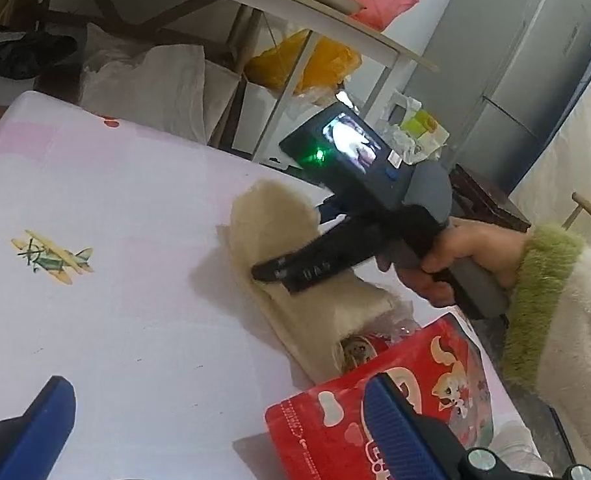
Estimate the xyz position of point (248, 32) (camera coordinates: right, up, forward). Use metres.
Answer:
(-0.147, 0.791, 1.365)

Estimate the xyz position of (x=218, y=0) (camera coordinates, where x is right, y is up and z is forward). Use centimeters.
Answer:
(-26.9, 99.7, 141.7)

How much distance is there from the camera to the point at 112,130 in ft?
1.55

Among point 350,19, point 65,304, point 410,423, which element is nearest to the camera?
point 410,423

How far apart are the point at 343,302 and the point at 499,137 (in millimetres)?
1870

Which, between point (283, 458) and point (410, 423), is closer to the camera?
point (410, 423)

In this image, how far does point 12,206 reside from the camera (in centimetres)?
28.7

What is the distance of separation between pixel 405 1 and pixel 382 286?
0.76 m

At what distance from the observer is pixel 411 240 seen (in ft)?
0.89

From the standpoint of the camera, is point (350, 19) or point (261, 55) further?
point (261, 55)

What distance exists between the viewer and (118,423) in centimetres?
20.1

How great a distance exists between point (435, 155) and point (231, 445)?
1801 millimetres

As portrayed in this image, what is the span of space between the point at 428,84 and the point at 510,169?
62.7cm

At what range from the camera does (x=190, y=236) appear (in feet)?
1.22

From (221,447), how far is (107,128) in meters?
0.42

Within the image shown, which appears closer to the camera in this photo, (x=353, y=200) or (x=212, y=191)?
(x=353, y=200)

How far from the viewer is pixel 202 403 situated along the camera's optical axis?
9.50 inches

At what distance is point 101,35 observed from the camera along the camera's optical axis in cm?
100.6

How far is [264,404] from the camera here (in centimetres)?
26.4

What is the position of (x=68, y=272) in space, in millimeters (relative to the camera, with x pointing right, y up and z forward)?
(-171, -23, 267)

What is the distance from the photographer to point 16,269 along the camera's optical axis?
243mm

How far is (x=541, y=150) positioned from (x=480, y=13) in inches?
29.59

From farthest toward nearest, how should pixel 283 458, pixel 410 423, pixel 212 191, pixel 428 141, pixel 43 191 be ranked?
pixel 428 141, pixel 212 191, pixel 43 191, pixel 283 458, pixel 410 423
